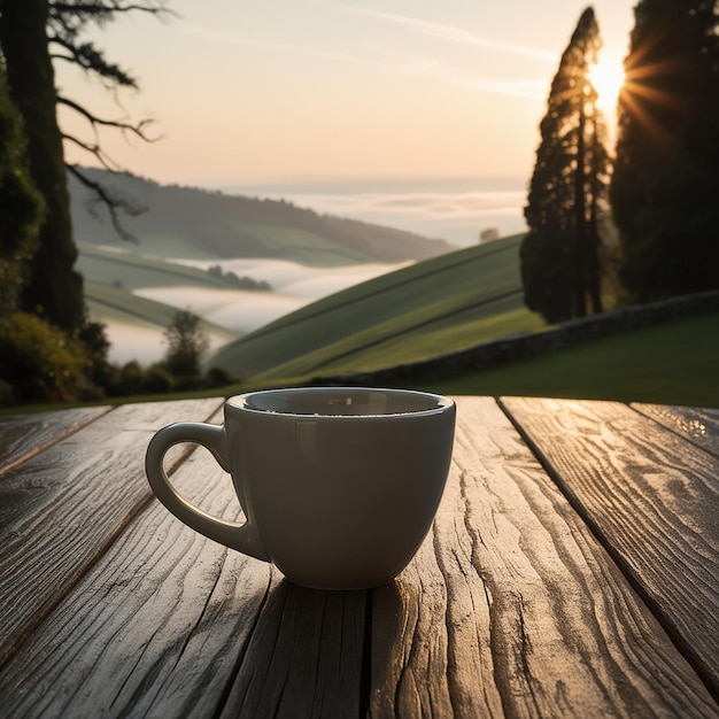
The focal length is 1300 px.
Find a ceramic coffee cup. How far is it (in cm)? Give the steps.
Location: (323, 479)
Opposite edges: (151, 479), (445, 477)
Apparent size = sqrt((445 - 151)^2 + (479 - 477)^2) = 294 px
Physical size ≈ 11.8 cm
Depth = focal length * physical size / apparent size = 1300 * 11.8 / 294 = 52.2 cm
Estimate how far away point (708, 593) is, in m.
0.524
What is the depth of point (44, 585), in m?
0.527
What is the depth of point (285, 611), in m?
0.520
